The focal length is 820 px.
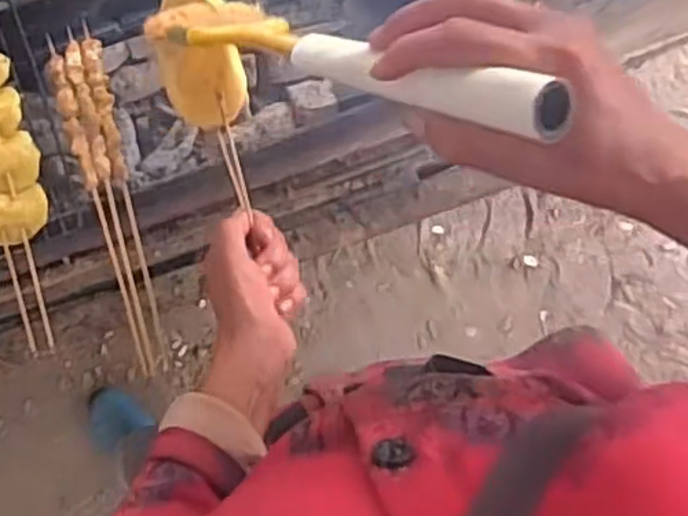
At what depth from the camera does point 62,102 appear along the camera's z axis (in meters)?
0.630

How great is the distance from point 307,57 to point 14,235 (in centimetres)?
33.5

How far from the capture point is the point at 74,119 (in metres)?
0.636

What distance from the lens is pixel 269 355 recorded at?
57.6 cm

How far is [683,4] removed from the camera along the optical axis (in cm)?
93.7

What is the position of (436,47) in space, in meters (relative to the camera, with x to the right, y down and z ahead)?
(0.038, -0.091, 0.355)

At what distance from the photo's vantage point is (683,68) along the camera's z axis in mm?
1563

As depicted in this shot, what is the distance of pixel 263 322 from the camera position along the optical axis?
0.576 metres

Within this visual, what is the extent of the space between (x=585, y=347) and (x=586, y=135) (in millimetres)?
373

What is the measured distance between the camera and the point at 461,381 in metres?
0.444

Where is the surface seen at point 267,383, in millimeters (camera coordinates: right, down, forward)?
(-56, 81, 573)

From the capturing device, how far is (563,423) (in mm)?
366

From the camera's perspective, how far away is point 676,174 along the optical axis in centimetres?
37.4

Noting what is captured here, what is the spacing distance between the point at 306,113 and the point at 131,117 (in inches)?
6.42

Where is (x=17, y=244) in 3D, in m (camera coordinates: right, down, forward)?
(-0.266, -0.010, 0.636)
